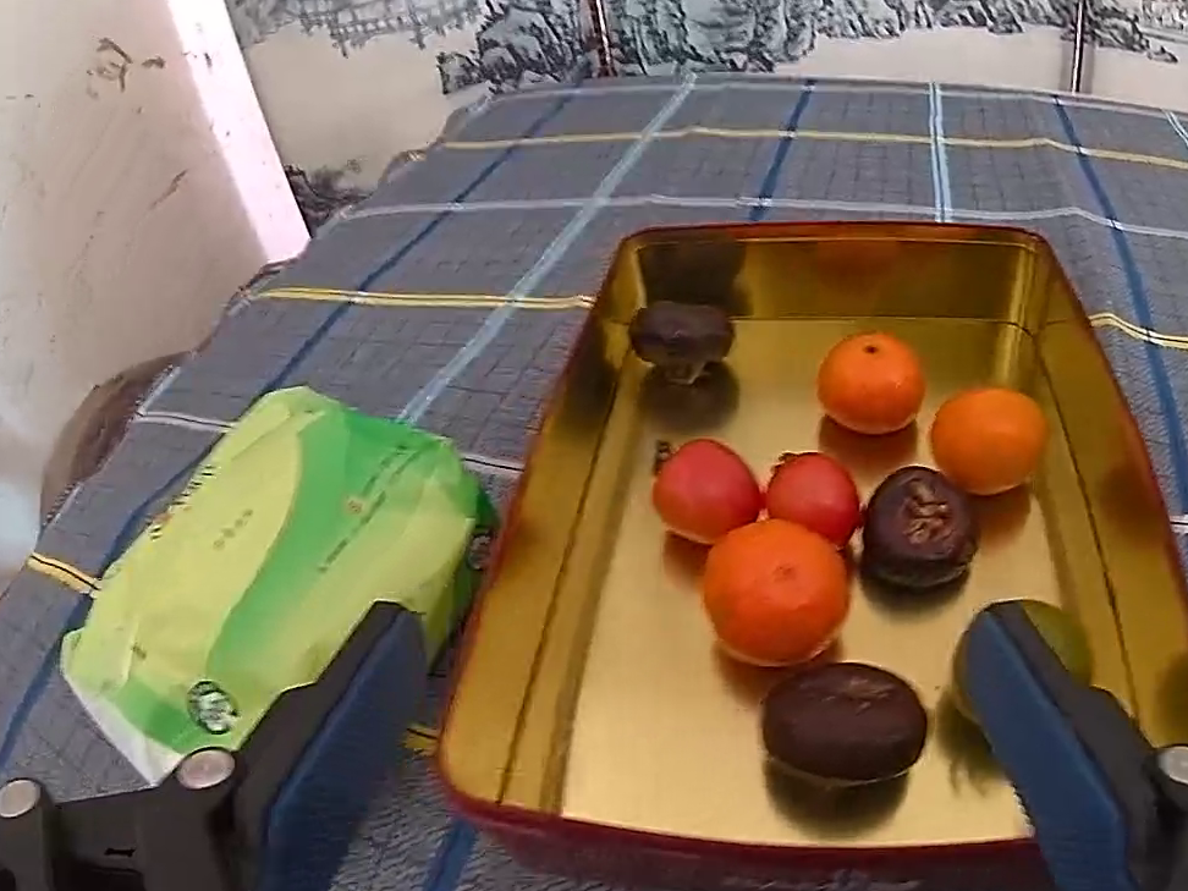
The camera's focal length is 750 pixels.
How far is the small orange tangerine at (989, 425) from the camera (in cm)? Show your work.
Real span ≈ 3.5 cm
Edge pixels: (989, 386), (989, 494)
Span in the image = 494 - 386 = 108 px
Distance from the camera = focal length · real span / span in the image = 750 · 3.5 / 108 = 24.3 cm
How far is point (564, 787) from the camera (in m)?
0.185
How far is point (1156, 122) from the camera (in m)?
0.492
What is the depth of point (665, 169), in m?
0.473
